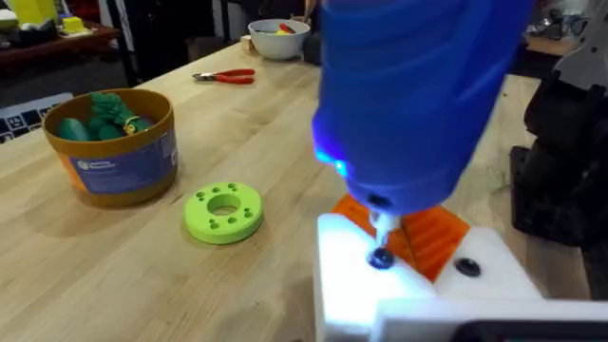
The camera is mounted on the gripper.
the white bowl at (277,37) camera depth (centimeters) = 80.1
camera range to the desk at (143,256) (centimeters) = 35.7
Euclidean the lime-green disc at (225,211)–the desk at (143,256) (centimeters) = 9.9
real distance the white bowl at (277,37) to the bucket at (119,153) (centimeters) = 54.5
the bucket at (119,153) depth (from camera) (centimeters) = 36.3
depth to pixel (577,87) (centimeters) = 36.8
